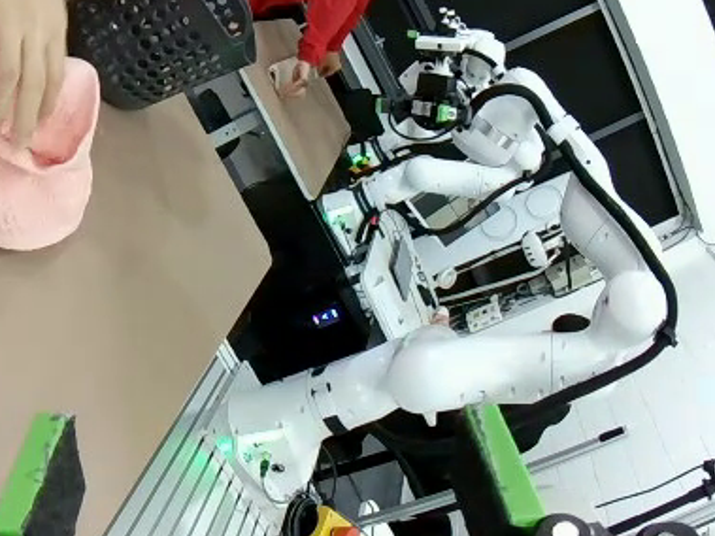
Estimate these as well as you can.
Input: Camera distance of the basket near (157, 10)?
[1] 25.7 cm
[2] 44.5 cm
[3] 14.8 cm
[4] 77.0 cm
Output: 4
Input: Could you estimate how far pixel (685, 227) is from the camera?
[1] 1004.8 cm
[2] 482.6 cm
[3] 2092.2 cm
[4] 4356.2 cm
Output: 2
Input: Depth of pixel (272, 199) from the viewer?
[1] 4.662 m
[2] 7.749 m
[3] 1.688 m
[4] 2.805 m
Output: 4
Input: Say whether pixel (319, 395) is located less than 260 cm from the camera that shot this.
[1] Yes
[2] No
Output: 1
